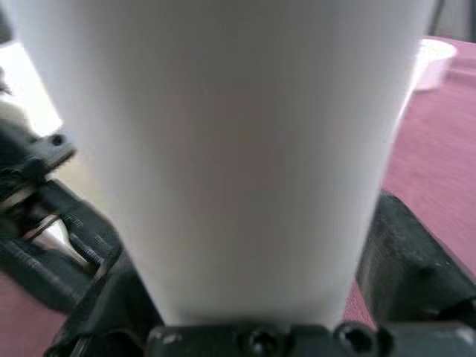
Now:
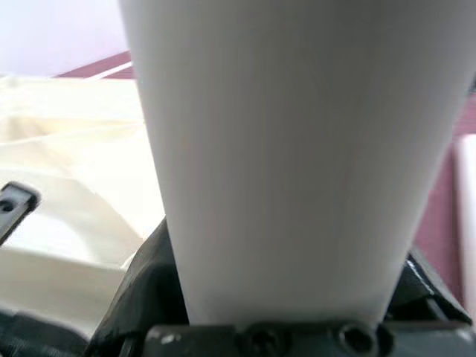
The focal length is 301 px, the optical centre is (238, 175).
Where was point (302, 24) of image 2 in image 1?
out of view
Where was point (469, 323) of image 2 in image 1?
on the gripper
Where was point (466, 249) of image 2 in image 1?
out of view
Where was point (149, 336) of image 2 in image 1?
on the gripper
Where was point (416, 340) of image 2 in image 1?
on the gripper
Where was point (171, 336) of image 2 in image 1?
on the gripper
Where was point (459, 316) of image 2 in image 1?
on the gripper
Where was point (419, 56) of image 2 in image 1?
out of view
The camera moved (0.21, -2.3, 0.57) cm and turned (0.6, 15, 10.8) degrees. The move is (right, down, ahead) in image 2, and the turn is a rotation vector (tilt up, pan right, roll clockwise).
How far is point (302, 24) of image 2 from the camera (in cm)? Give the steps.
Match in image 1: out of view, so can't triangulate
Estimated depth ≈ 4.0 cm
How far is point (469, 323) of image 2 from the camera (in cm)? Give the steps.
Match in image 1: it moves with the camera, so can't triangulate
Estimated depth ≈ 6.3 cm
